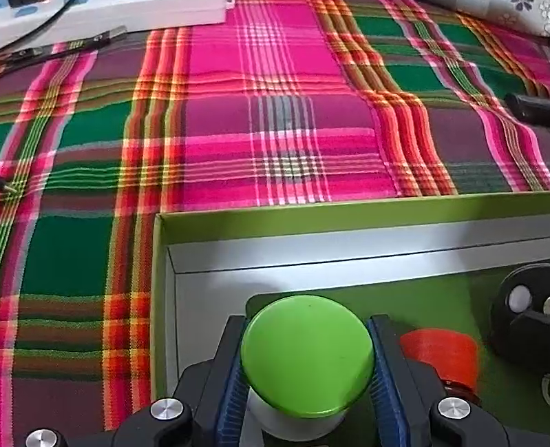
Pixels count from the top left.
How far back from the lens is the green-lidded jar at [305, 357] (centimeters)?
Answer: 9.9 centimeters
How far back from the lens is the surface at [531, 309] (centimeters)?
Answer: 13.2 centimeters
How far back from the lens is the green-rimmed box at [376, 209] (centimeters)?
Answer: 13.9 centimeters
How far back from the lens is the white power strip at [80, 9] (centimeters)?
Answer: 24.7 centimeters
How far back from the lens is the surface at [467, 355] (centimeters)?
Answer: 11.3 centimeters
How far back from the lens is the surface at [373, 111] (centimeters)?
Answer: 21.4 centimeters
